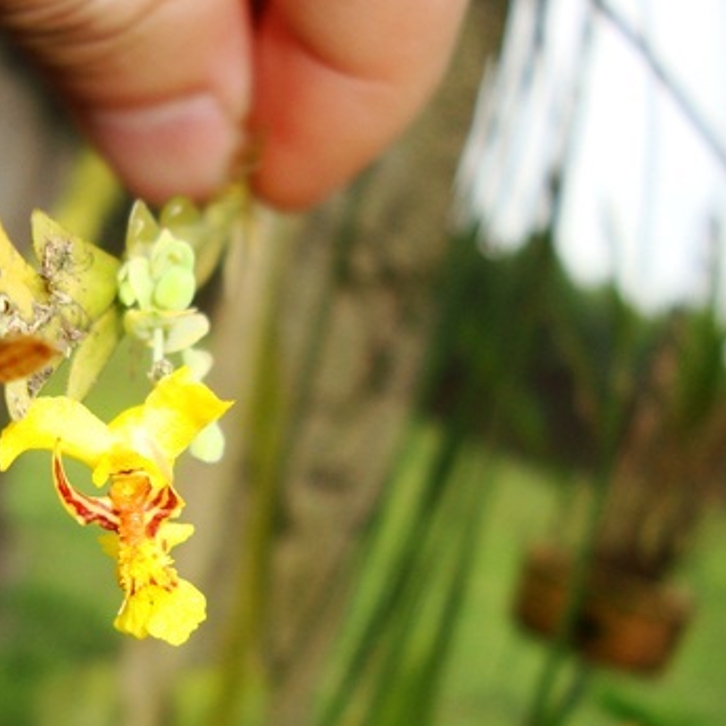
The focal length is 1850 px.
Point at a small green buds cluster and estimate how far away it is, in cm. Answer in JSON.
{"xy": [167, 301], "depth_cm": 16.7}
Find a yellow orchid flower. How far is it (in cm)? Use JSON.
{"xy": [129, 491], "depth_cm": 16.9}
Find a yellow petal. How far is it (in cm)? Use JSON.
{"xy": [169, 417], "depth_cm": 16.5}
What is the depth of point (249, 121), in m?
0.21
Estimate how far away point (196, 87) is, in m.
0.20
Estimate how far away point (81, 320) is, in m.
0.17
